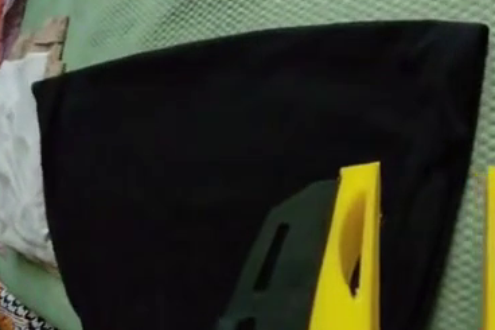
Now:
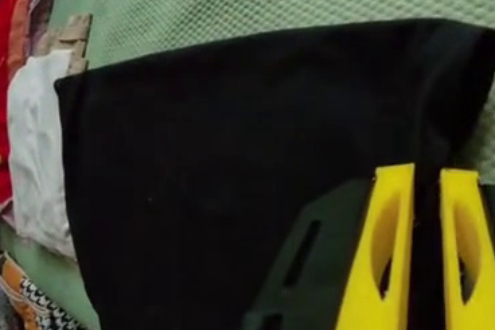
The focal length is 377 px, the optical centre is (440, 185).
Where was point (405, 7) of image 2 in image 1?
[384, 8]
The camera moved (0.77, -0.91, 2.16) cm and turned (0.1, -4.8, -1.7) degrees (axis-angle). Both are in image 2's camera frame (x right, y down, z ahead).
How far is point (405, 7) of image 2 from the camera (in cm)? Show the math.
Match in image 1: (384, 8)
Lens distortion: too large to triangulate
Depth by eye: about 19.9 cm
